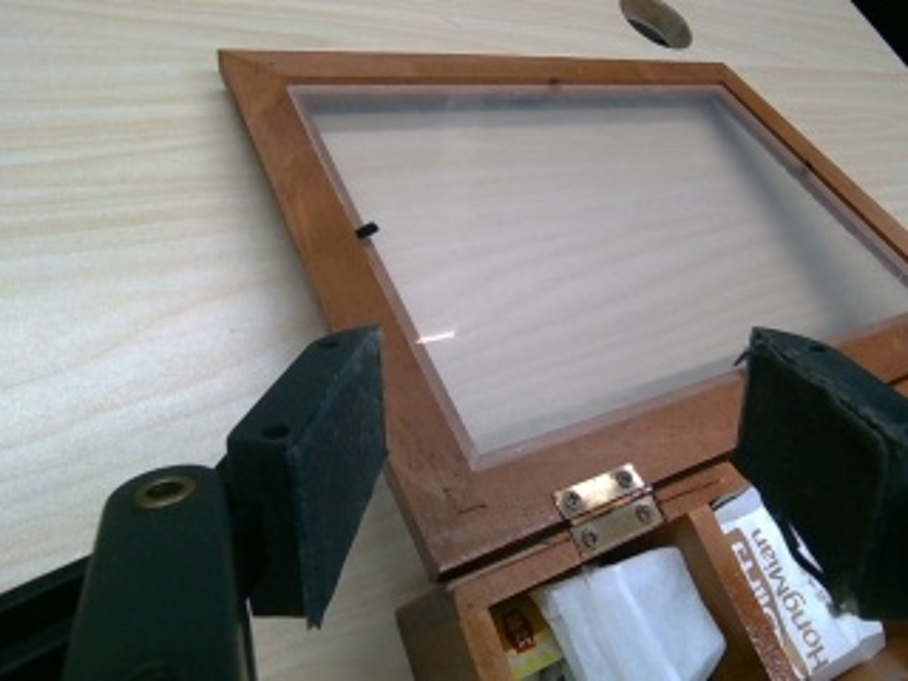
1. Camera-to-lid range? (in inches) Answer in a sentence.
I'd estimate 10.2in.
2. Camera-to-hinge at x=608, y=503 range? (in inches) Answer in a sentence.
I'd estimate 5.6in.
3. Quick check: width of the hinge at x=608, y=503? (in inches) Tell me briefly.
Looks like 0.6in.
